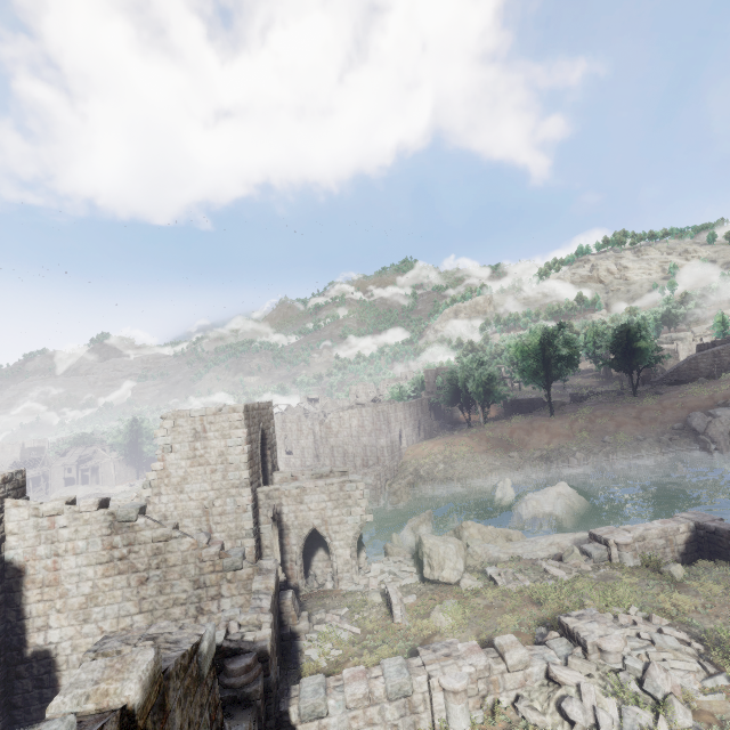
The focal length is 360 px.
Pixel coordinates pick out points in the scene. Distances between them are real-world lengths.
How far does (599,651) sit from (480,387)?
149 ft

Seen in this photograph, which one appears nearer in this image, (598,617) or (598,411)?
(598,617)

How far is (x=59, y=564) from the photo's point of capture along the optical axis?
1295cm

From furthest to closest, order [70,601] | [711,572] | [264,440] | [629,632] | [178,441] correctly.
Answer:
[264,440] > [178,441] > [711,572] > [70,601] > [629,632]

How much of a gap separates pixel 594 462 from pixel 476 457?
12.2 metres

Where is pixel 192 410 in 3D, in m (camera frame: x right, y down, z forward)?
(-8.83, 2.30, 18.64)

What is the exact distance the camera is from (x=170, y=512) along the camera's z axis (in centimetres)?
1831

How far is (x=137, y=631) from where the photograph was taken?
554 cm

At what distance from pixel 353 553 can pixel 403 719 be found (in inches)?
384

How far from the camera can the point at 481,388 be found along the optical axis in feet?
178

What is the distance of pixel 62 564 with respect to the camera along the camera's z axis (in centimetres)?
1296

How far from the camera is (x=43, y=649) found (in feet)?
41.4

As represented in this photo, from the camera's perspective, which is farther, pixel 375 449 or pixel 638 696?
pixel 375 449

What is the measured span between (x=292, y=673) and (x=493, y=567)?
9.22 m

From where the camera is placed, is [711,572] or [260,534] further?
[260,534]

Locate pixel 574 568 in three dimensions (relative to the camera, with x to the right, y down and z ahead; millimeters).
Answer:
(8960, 8716, 15625)

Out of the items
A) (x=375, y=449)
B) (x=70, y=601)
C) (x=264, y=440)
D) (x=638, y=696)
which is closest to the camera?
(x=638, y=696)

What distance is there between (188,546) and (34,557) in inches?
201

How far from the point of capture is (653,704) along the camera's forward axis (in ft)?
29.8

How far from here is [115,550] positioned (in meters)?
13.2

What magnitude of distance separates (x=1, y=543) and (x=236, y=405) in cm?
946

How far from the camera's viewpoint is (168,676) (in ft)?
14.0

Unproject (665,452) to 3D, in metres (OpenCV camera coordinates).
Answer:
(30.85, 8.96, 37.47)
